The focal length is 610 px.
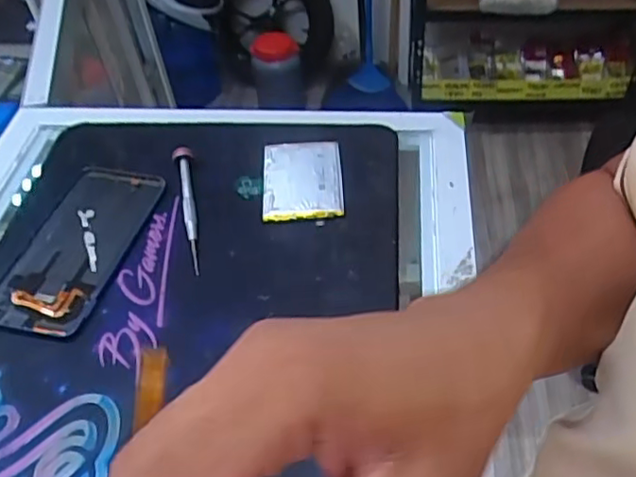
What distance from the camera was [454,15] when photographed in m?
2.076

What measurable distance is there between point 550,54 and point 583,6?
0.572 ft

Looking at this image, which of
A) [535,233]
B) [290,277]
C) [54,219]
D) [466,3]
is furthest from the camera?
[466,3]

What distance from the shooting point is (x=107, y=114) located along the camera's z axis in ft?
1.897

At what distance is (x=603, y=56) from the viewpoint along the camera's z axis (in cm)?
196.9

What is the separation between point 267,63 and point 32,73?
1.728 meters

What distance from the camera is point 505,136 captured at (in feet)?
6.948

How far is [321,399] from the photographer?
161 mm

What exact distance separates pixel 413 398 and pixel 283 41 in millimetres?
2391

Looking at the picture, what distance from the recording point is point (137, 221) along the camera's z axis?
0.481m

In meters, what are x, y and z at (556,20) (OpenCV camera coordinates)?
(0.799, -0.731, 1.997)

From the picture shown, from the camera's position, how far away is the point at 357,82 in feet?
7.678

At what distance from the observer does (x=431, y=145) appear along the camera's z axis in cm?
51.5

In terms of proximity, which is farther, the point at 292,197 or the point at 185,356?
the point at 292,197

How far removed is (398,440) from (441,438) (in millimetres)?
14

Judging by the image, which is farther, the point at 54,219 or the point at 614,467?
the point at 54,219

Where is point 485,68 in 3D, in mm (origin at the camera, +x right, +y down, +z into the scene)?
(590, -598, 2112)

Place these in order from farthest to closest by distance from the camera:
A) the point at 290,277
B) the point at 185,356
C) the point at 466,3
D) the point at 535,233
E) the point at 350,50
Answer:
the point at 350,50 → the point at 466,3 → the point at 290,277 → the point at 185,356 → the point at 535,233

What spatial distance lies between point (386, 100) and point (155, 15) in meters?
0.969

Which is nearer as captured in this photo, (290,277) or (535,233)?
(535,233)

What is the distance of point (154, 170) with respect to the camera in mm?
514

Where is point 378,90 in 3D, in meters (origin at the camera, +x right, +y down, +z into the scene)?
(0.249, -0.599, 2.465)

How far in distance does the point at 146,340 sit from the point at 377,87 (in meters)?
2.188
